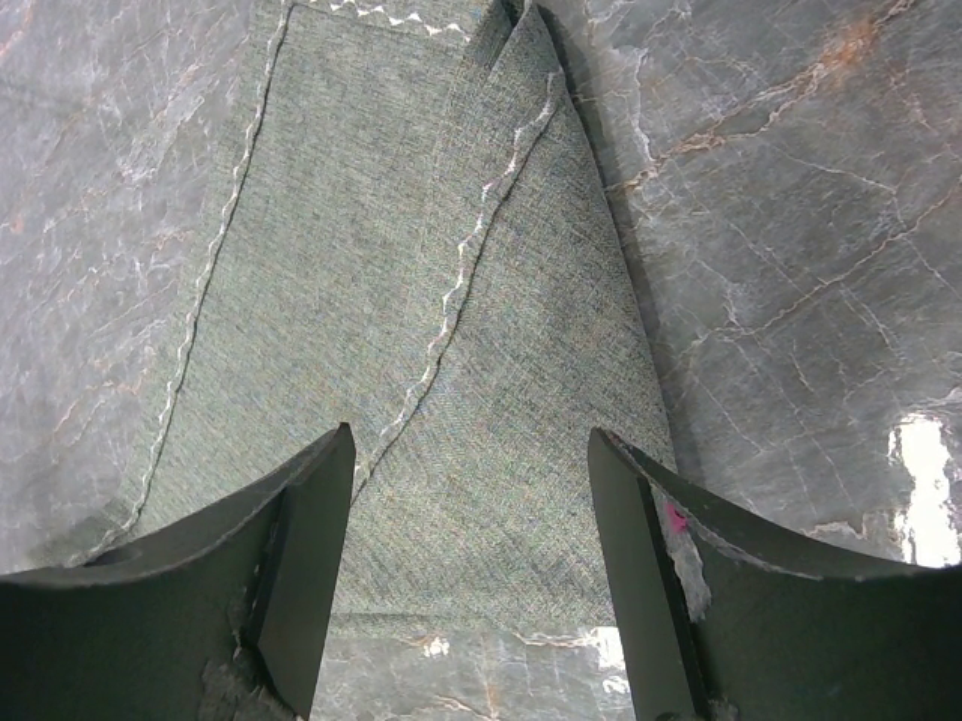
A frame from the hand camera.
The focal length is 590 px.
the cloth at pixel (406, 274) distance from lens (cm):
26
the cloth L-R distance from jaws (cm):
left by 3
